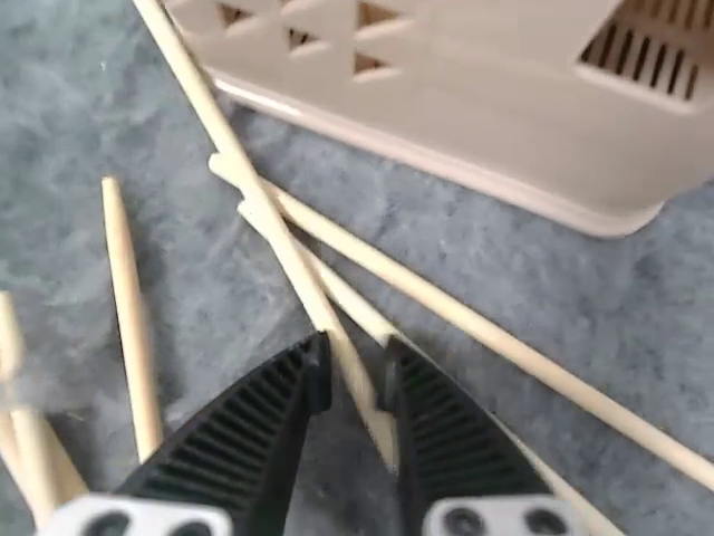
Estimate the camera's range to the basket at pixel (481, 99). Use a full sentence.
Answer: Seen from the camera, the basket at pixel (481, 99) lies at a depth of 106 mm.
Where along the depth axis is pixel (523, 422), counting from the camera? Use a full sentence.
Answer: From the viewpoint of this photo, pixel (523, 422) is 133 mm away.
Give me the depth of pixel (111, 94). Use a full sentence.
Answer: The depth at pixel (111, 94) is 143 mm.
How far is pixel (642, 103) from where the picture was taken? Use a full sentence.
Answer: Along the camera's viewing axis, pixel (642, 103) is 90 mm out.
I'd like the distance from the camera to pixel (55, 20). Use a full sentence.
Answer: The camera is separated from pixel (55, 20) by 148 mm.
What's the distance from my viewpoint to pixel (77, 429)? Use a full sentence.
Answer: Pixel (77, 429) is at a depth of 124 mm.
